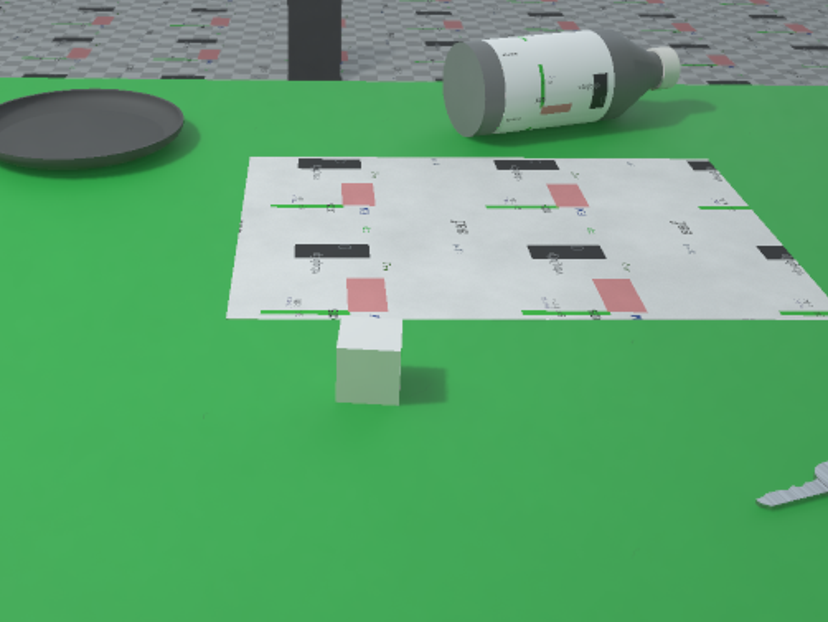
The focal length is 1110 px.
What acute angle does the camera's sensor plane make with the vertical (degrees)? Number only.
29

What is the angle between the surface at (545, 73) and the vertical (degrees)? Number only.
29

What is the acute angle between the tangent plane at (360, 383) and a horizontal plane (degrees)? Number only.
90

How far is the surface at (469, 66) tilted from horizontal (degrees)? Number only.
90

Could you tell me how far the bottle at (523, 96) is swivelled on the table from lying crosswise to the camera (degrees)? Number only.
24

